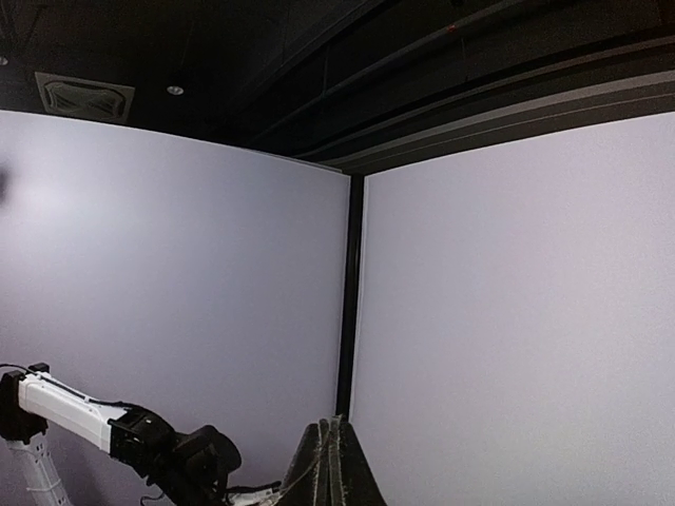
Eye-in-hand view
pixel x=95, y=158 z-depth: 65.2 cm.
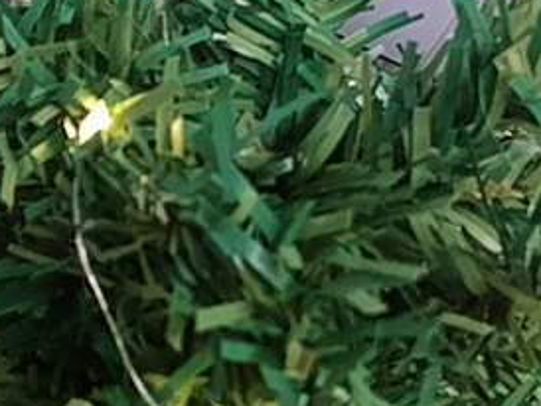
pixel x=297, y=227 z-depth: 7.9 cm.
